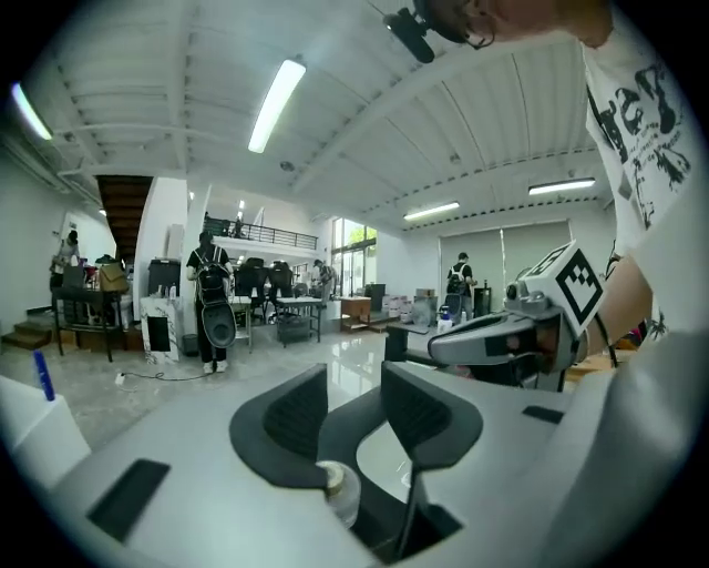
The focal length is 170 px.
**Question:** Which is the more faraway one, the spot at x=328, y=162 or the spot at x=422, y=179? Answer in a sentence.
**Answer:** Of the spot at x=328, y=162 and the spot at x=422, y=179, the one with the larger depth is the spot at x=422, y=179.

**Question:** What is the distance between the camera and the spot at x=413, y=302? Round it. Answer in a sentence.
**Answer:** From where the picture was taken, the spot at x=413, y=302 is about 4.8 metres away.

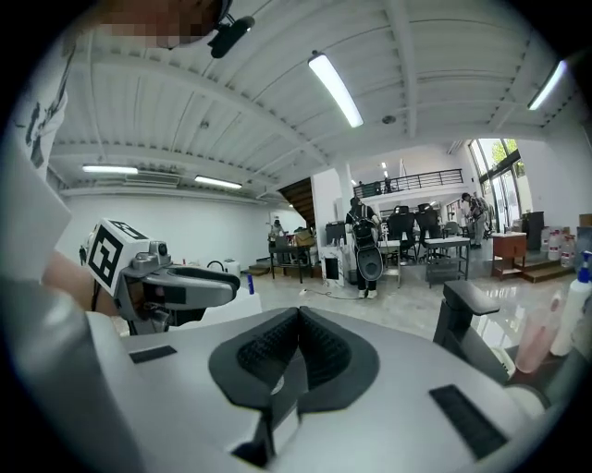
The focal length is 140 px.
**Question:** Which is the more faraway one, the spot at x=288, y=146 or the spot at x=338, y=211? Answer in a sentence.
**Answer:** Of the spot at x=288, y=146 and the spot at x=338, y=211, the one with the larger depth is the spot at x=338, y=211.

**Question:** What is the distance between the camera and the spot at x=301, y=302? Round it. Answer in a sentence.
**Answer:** From where the picture was taken, the spot at x=301, y=302 is about 2.4 metres away.

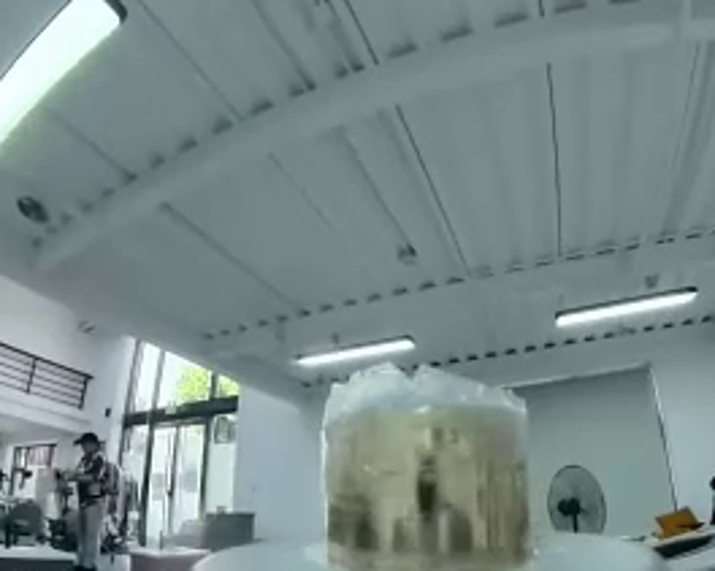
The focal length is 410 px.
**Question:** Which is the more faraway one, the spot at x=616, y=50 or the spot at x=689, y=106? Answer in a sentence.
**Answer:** Of the spot at x=616, y=50 and the spot at x=689, y=106, the one with the larger depth is the spot at x=689, y=106.

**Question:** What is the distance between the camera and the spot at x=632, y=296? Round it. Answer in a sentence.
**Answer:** From where the picture was taken, the spot at x=632, y=296 is about 3.4 metres away.

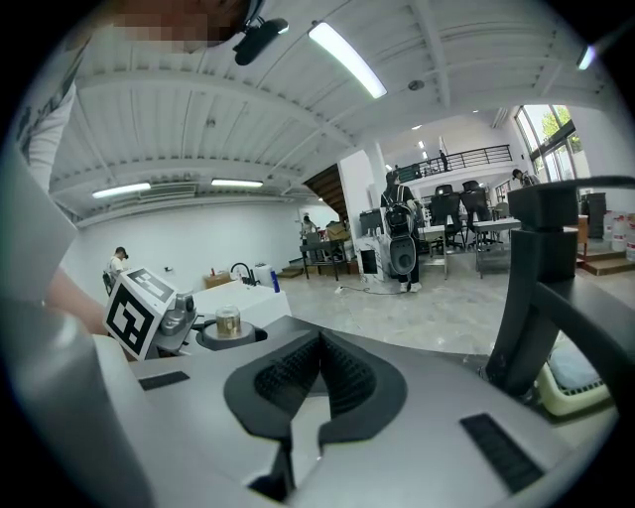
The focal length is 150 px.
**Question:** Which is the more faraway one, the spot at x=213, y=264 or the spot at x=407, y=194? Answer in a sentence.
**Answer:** Of the spot at x=213, y=264 and the spot at x=407, y=194, the one with the larger depth is the spot at x=213, y=264.

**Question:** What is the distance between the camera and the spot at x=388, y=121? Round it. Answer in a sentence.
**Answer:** From where the picture was taken, the spot at x=388, y=121 is about 2.3 metres away.

